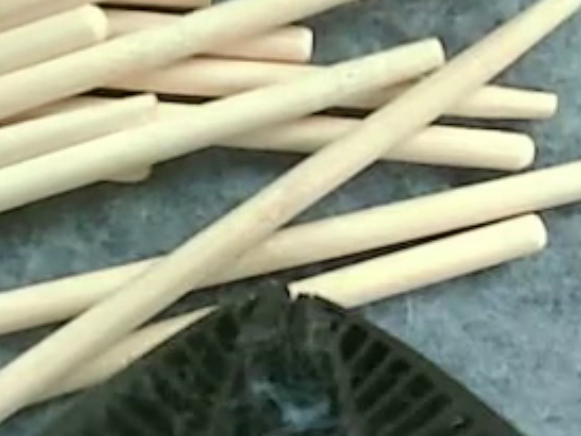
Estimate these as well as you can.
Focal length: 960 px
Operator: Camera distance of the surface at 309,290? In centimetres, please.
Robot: Roughly 13.7 centimetres.
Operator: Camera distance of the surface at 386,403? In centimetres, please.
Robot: Roughly 10.3 centimetres.
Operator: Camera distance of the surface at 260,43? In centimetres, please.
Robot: Roughly 13.7 centimetres.
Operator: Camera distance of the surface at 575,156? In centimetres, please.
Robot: Roughly 14.3 centimetres.
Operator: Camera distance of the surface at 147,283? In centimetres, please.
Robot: Roughly 13.1 centimetres.
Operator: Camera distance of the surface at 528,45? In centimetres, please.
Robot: Roughly 13.9 centimetres.
